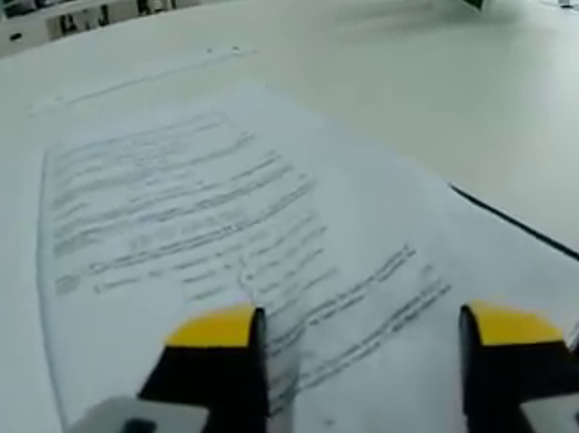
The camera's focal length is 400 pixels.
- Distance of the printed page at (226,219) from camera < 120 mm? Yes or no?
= no
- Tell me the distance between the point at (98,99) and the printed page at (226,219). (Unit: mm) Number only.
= 278
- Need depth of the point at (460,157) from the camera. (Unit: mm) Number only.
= 214
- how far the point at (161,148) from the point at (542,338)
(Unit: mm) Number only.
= 225
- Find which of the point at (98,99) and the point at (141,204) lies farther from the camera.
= point at (98,99)
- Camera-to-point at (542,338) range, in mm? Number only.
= 77
